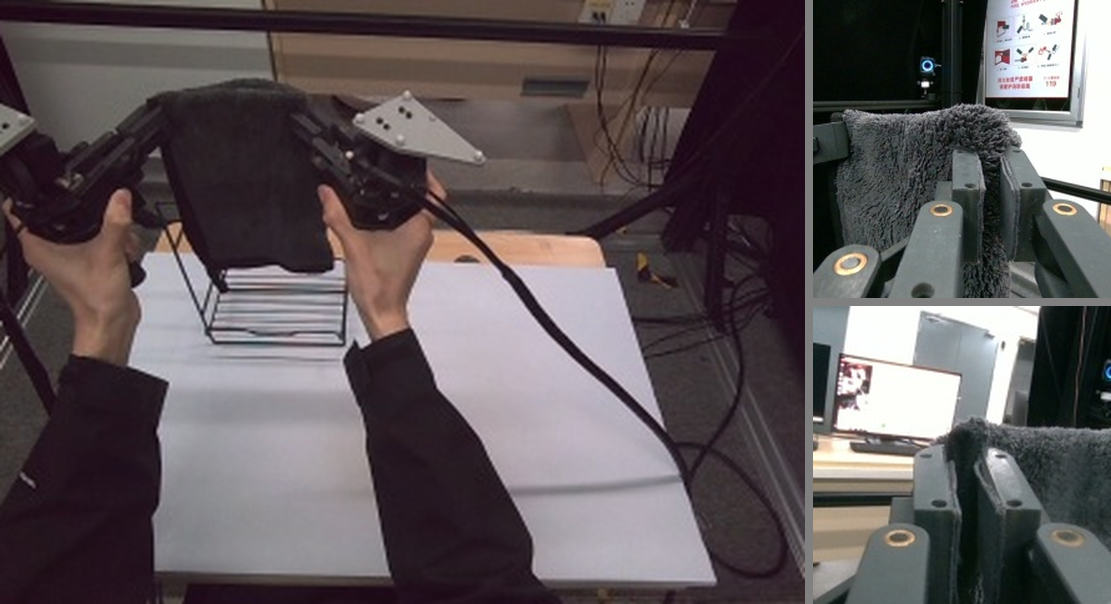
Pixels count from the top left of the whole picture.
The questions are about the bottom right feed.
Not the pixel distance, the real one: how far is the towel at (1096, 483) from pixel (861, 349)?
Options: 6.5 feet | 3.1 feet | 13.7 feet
13.7 feet
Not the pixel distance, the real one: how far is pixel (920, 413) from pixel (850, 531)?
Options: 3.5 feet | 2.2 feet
2.2 feet
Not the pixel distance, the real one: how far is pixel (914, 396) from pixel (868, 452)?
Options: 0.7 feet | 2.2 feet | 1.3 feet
1.3 feet
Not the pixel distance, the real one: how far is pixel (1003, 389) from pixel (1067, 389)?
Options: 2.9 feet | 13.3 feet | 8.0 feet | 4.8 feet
13.3 feet
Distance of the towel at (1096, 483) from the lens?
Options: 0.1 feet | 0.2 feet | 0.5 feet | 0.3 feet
0.5 feet
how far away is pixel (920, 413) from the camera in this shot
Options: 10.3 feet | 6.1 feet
6.1 feet
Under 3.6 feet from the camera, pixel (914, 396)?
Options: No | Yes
No
